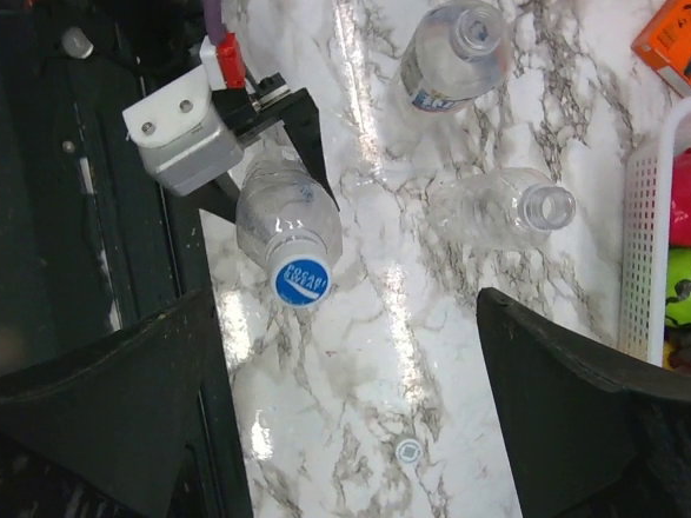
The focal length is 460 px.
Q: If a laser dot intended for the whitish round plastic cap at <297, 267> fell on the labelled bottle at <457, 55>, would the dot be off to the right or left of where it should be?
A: right
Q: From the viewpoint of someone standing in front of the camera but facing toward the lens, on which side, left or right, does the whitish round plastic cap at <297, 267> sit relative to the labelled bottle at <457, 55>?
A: right
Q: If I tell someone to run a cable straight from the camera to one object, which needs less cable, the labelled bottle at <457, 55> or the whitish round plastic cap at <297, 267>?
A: the whitish round plastic cap
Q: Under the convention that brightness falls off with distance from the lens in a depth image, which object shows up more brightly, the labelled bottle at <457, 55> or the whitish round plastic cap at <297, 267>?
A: the whitish round plastic cap
